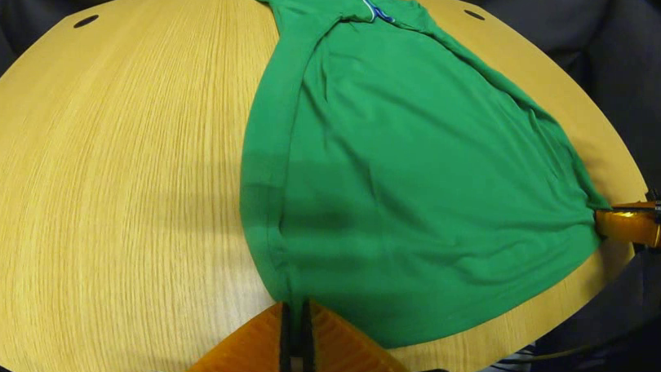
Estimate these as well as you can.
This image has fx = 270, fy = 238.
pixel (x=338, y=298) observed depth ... 13.8 cm
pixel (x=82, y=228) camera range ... 11.2 cm
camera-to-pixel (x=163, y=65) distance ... 19.1 cm
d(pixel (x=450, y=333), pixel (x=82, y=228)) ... 25.9 cm
